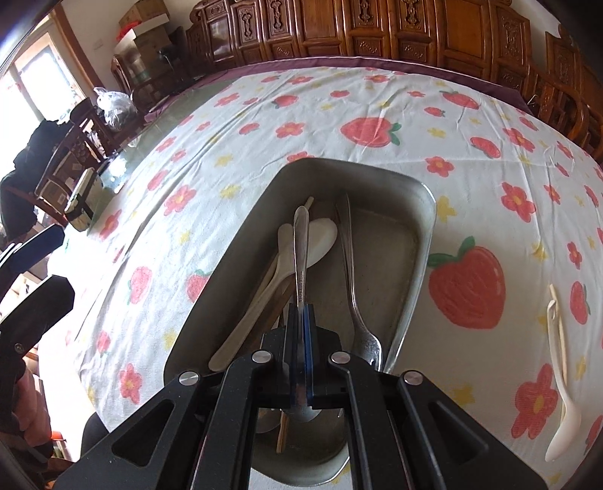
The spot at 341,150 is at a depth of 0.257 meters.
The estimated depth of the spot at 466,276 from the camera is 0.156 meters.
The spot at 473,264 lies at roughly 0.158 meters from the camera.
The depth of the spot at 337,114 is 0.303 meters.
Out of the spot at 320,390 and the spot at 185,91, the one further from the camera is the spot at 185,91.
